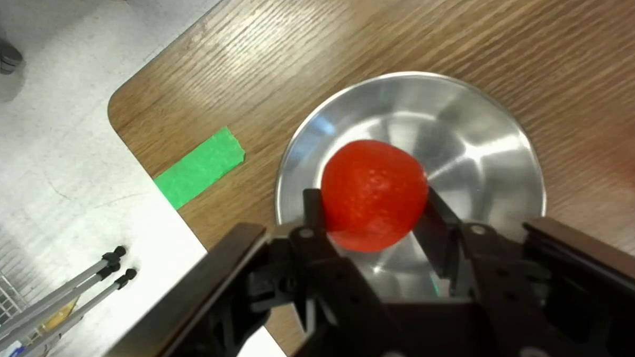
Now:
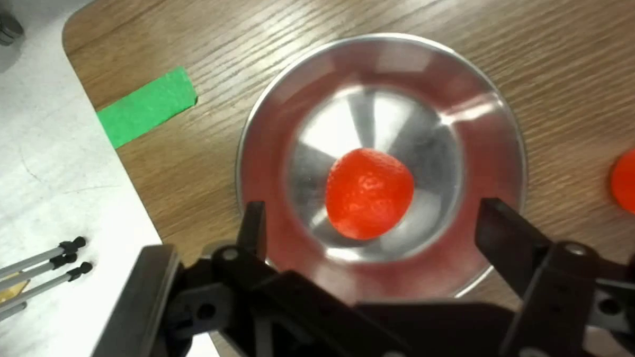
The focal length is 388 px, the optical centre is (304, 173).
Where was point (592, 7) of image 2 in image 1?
[616, 16]
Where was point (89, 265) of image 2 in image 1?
[133, 271]
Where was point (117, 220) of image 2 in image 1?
[151, 225]
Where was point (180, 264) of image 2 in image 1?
on the gripper
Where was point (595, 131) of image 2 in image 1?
[627, 134]
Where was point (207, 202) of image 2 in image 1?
hidden
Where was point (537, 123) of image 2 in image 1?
[571, 134]
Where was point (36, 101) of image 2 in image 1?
[50, 124]
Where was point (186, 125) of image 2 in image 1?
[239, 180]
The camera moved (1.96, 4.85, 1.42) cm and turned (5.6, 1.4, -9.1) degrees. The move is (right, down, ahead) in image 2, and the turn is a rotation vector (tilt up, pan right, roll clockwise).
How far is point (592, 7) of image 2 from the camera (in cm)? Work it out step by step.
Match in image 1: (616, 16)
Lens distortion: small
Corrected for the turn = (616, 16) rotated by (-5.6, -1.4, 9.1) degrees = (609, 108)
Parallax in y = 108 - 7 = 101 px
Pixels from centre = 108 - 173 = -65 px
Depth = (focal length * move down - pixels from centre * move ahead) / parallax = (388 * 4.85 - (-65) * 1.42) / 101 = (1881.8 - (-92.3)) / 101 = 1974.1 / 101 = 19.5 cm
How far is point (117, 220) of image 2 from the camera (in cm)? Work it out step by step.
Match in image 1: (151, 225)
Lens distortion: small
Corrected for the turn = (151, 225) rotated by (-5.6, -1.4, 9.1) degrees = (128, 238)
Parallax in y = 238 - 220 = 18 px
Pixels from centre = 238 - 173 = 65 px
Depth = (focal length * move down - pixels from centre * move ahead) / parallax = (388 * 4.85 - 65 * 1.42) / 18 = (1881.8 - 92.3) / 18 = 1789.5 / 18 = 99.4 cm
